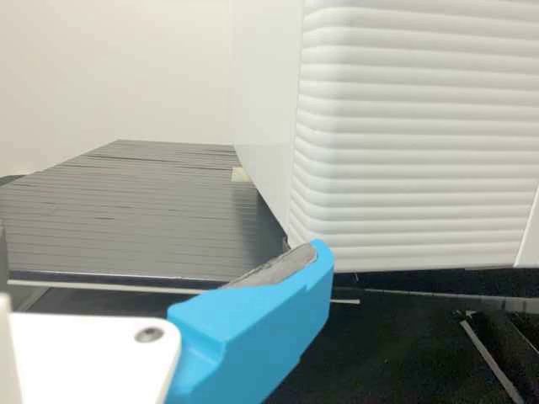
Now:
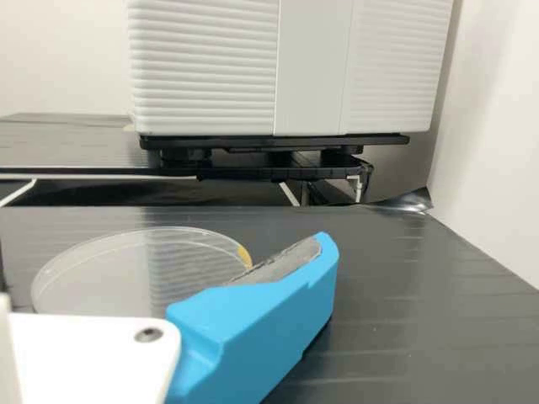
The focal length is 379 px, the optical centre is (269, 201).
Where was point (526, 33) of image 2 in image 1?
out of view
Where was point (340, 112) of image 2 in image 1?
out of view
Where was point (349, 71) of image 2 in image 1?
out of view
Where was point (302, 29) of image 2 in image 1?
out of view
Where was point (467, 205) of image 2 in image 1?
out of view
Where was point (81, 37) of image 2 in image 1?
[173, 98]
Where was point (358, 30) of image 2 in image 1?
out of view
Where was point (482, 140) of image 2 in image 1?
out of view
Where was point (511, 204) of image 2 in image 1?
out of view
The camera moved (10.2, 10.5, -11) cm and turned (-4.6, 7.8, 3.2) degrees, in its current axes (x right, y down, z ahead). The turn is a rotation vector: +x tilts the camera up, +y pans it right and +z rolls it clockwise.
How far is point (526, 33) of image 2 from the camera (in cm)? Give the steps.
Match in image 1: out of view, so can't triangulate
Depth: about 32.4 cm
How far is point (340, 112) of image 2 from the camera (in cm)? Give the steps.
Match in image 1: out of view, so can't triangulate
Depth: about 36.8 cm
